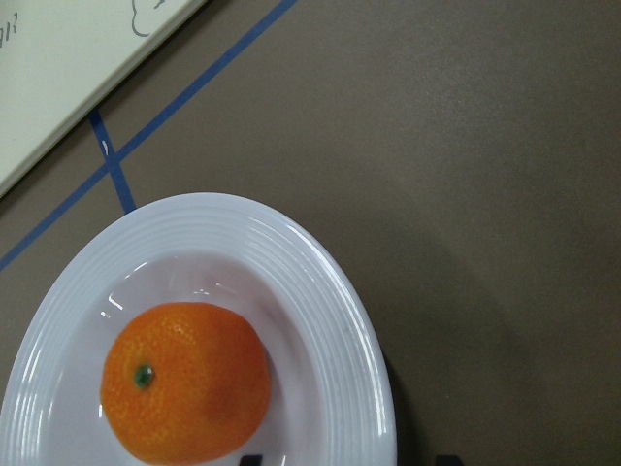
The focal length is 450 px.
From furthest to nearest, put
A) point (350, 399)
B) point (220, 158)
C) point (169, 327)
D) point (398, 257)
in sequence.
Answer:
point (220, 158) → point (398, 257) → point (169, 327) → point (350, 399)

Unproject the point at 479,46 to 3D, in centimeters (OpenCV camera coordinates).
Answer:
(8.5, -9.3, 22.6)

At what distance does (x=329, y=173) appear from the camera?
0.796 ft

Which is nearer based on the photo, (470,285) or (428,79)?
(470,285)

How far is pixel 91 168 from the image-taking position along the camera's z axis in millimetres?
330

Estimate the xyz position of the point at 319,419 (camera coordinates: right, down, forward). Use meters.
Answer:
(0.003, 0.069, 0.164)

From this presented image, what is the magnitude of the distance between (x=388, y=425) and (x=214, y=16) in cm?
29.2

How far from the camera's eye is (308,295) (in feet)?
0.58

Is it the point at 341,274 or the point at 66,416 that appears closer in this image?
the point at 341,274

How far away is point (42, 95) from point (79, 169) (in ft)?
0.34

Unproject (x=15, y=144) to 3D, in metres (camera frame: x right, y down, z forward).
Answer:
(-0.252, -0.074, 0.380)

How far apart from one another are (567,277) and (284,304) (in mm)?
115

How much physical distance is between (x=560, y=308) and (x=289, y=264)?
0.11 m

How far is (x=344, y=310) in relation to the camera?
0.549ft

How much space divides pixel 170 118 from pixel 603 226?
0.26 m

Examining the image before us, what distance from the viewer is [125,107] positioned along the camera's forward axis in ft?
1.09

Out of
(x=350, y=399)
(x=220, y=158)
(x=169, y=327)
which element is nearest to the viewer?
(x=350, y=399)

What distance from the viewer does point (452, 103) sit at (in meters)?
0.22

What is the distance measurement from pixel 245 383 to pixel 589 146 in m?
0.17

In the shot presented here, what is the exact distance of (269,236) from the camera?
193 mm

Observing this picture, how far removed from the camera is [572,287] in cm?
17.9

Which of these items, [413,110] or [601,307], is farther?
[413,110]

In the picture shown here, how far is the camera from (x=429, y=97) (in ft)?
0.75
